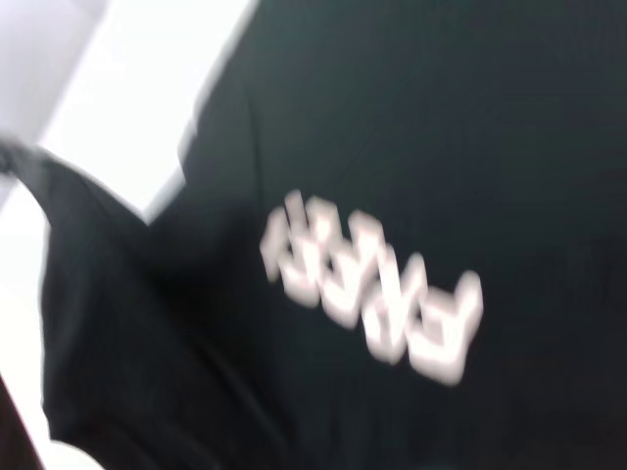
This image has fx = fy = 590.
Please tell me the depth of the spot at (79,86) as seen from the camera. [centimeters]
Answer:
77.7 cm
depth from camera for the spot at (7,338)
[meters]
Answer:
0.636 m
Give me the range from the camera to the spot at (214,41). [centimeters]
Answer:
60.0 cm
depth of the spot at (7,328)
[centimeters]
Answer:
64.6 cm
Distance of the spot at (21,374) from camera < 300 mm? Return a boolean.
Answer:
False
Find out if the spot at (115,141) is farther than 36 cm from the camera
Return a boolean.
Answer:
True
